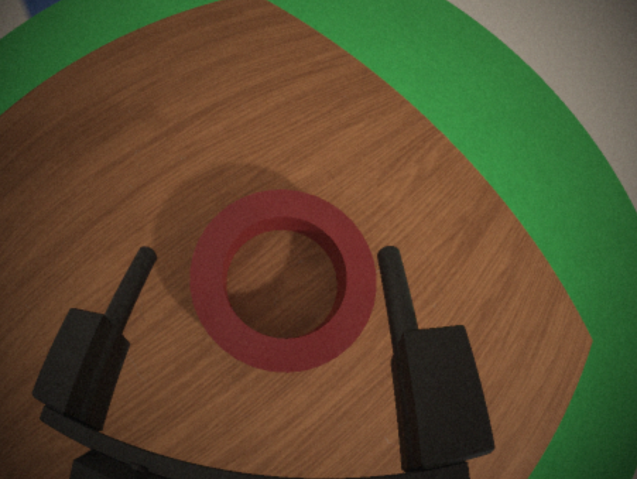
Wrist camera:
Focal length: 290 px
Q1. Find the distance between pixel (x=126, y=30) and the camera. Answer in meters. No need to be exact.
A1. 1.49 meters from the camera.

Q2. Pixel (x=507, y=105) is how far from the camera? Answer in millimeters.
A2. It's roughly 2035 millimeters from the lens.

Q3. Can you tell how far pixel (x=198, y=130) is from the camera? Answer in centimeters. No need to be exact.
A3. That's 22 centimeters.

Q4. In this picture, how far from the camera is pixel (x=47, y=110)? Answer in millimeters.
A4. Roughly 193 millimeters from the viewpoint.

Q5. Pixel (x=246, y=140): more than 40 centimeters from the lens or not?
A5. No

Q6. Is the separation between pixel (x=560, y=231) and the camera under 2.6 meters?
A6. Yes

